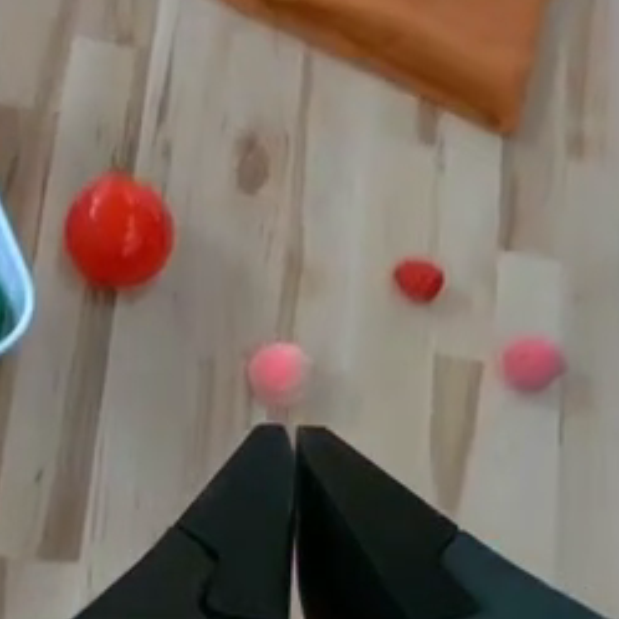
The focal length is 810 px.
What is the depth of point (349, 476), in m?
0.088
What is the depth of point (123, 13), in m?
0.452
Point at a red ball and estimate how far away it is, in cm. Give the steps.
Pixel: (118, 220)
Edges: (92, 283), (146, 185)
Span in pixels = √((146 - 92)² + (283 - 185)²) = 112 px
True span ≈ 5.5 cm
Depth = focal length · true span / span in pixels = 810 · 5.5 / 112 = 39.8 cm
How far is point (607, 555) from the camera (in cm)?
46.2
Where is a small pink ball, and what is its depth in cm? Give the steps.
Pixel: (533, 356)
Edges: (503, 364), (565, 364)
Span in pixels = 565 - 503 = 62 px
True span ≈ 3.4 cm
Depth = focal length · true span / span in pixels = 810 · 3.4 / 62 = 44.4 cm
